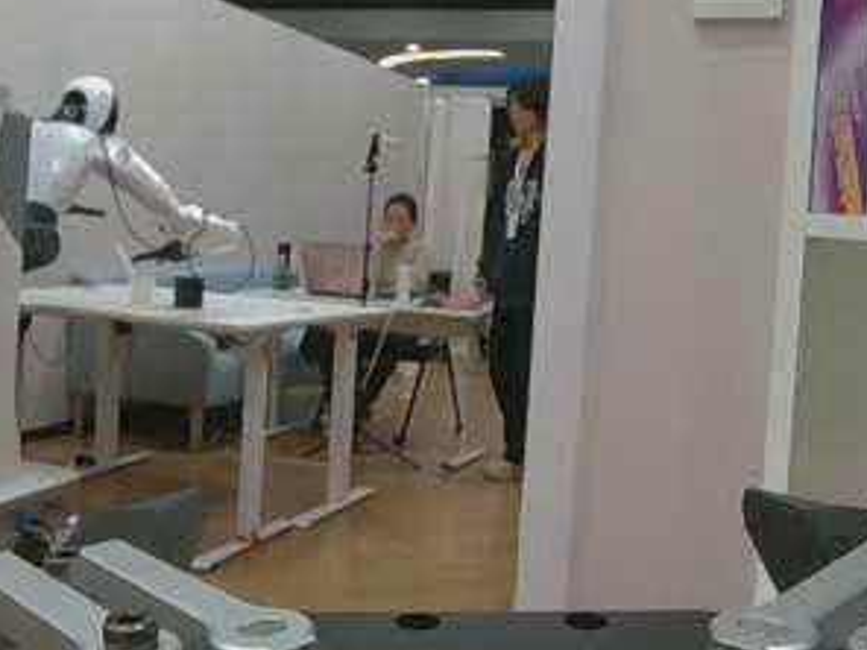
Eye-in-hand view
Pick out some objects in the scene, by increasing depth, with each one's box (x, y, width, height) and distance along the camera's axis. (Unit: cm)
white table: [21, 284, 369, 287], 354.3 cm
silver laptop: [299, 243, 64, 56], 511.3 cm

